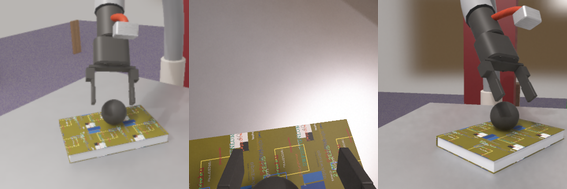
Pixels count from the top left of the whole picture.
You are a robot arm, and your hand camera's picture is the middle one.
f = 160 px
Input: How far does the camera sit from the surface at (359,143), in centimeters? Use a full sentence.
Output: From the viewpoint of this photo, the surface at (359,143) is 23.0 centimetres away.
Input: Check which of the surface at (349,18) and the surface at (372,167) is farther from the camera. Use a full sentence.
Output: Ranking the surface at (349,18) and the surface at (372,167) by depth, the farther comes out as the surface at (349,18).
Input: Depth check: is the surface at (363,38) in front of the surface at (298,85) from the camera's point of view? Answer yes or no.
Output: No.
